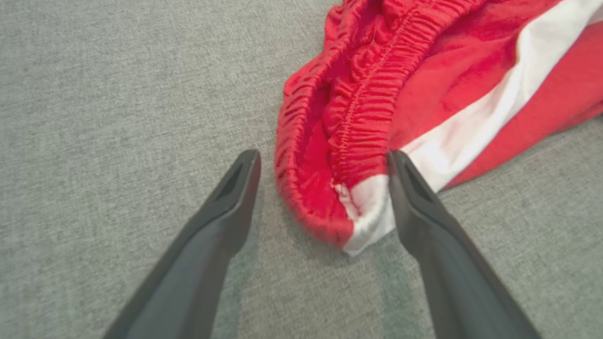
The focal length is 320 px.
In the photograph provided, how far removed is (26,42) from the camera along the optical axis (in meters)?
0.143

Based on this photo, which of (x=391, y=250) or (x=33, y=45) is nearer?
(x=391, y=250)

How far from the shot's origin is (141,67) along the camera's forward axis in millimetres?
139

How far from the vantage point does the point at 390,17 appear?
0.452 feet

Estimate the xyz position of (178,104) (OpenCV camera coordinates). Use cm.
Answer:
(-5.2, -2.8, 13.2)

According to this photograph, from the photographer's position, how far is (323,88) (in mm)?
123

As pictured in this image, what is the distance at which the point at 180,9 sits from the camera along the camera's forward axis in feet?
0.523

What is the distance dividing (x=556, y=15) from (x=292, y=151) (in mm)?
121

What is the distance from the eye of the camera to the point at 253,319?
0.102m

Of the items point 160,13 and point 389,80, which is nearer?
point 389,80

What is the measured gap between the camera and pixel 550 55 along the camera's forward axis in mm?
116

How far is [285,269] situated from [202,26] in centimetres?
12.4

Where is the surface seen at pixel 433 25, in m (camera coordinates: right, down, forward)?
(0.057, -0.063, 0.127)

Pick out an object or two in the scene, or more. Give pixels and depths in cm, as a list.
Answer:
- red garment [468,49]: 13.6 cm

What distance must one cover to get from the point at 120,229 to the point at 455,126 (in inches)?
4.99

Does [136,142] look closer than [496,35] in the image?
Yes

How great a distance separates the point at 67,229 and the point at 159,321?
71 millimetres

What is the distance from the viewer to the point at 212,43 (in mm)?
149
